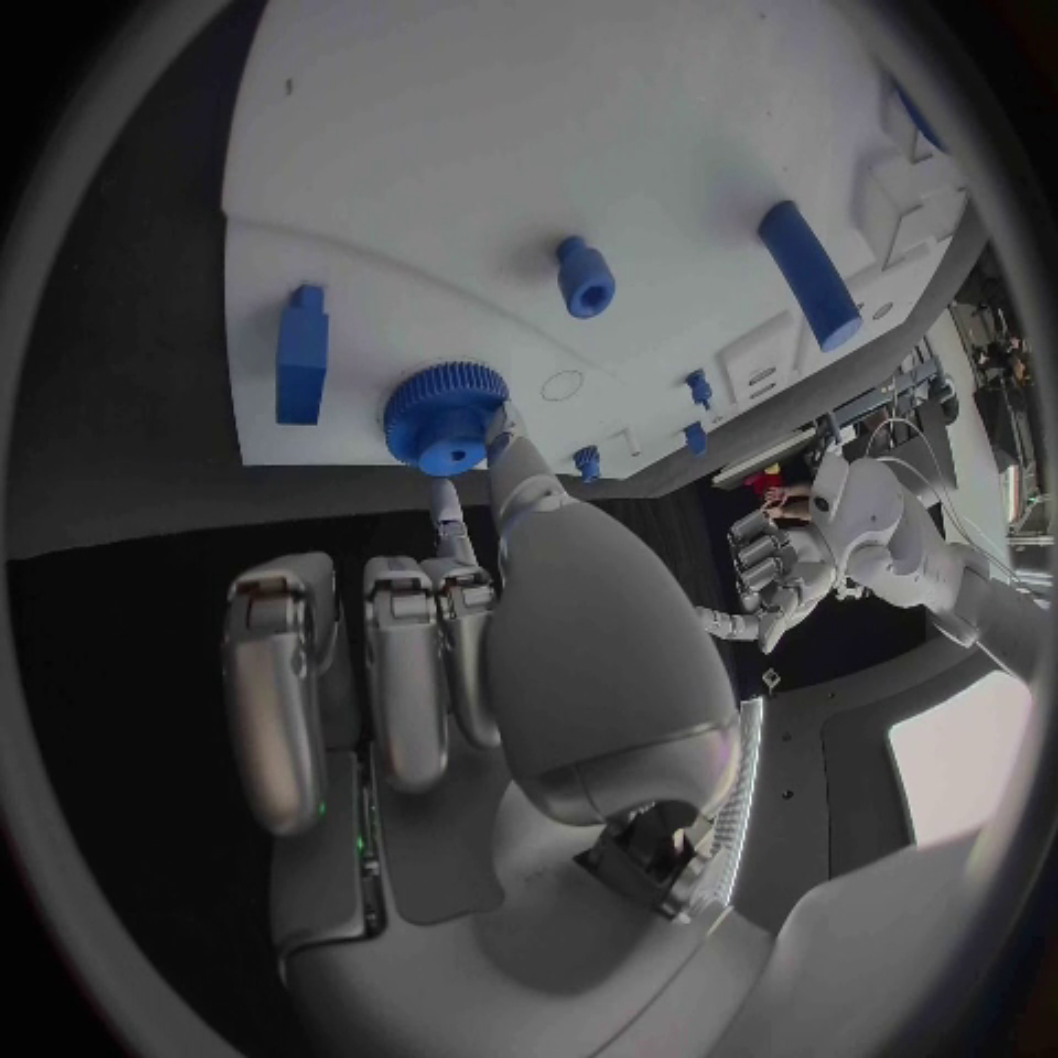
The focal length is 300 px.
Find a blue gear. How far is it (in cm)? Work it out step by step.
Pixel: (450, 417)
Edges: (419, 468), (462, 362)
Size in the image = sqrt((462 - 419)**2 + (468 - 362)**2) = 114 px
Actual size ~ 4.3 cm
Distance = focal length * actual size / size in the image = 300 * 4.3 / 114 = 11.3 cm
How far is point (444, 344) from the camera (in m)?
0.097
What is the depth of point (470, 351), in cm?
10.4
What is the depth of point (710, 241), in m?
0.064
